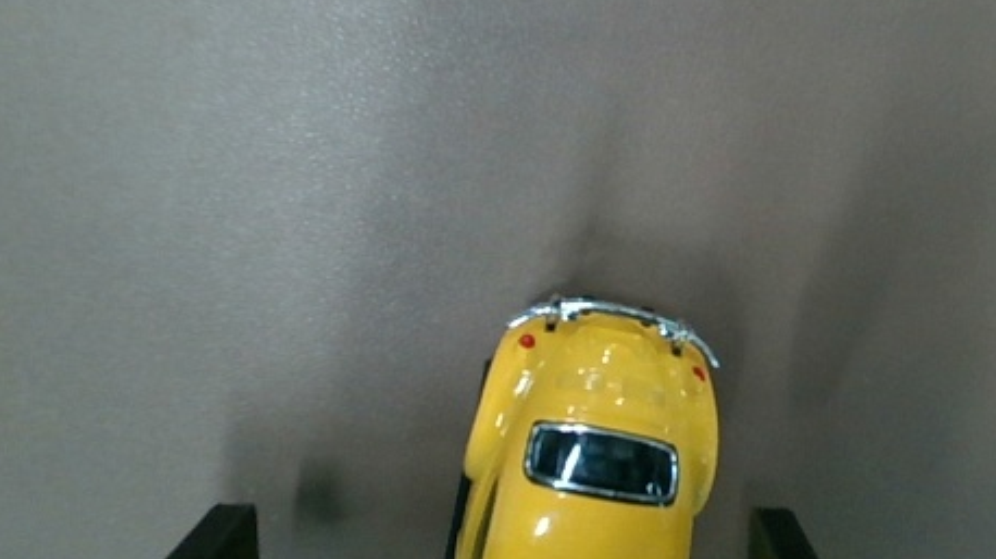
Input: Fingertips to the yellow beetle car: how far? Measure in centimetres. Number only.
Output: 4.2
